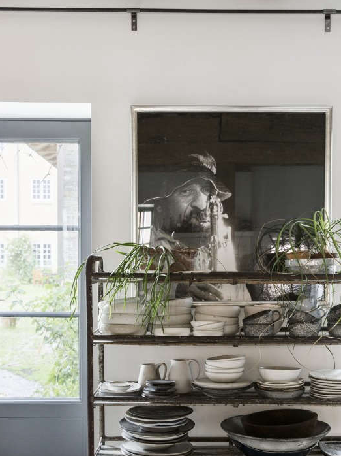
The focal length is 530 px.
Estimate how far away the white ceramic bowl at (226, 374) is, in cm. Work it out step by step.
Edges: (205, 375), (243, 373)
Actual span ≈ 15.4 cm
Span in the image = sqrt((243 - 205)^2 + (375 - 373)^2) = 38 px
Depth = focal length * actual span / span in the image = 530 * 15.4 / 38 = 214.8 cm
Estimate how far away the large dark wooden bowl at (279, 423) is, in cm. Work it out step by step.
Edges: (241, 421), (317, 421)
Actual span ≈ 31.4 cm
Span in the image = 317 - 241 = 76 px
Depth = focal length * actual span / span in the image = 530 * 31.4 / 76 = 219.0 cm
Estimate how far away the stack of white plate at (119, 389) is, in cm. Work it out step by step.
Edges: (97, 388), (141, 388)
Actual span ≈ 17.7 cm
Span in the image = 141 - 97 = 44 px
Depth = focal length * actual span / span in the image = 530 * 17.7 / 44 = 213.2 cm
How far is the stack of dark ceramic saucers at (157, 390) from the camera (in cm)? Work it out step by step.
Edges: (142, 389), (176, 389)
Actual span ≈ 13.5 cm
Span in the image = 176 - 142 = 34 px
Depth = focal length * actual span / span in the image = 530 * 13.5 / 34 = 210.4 cm
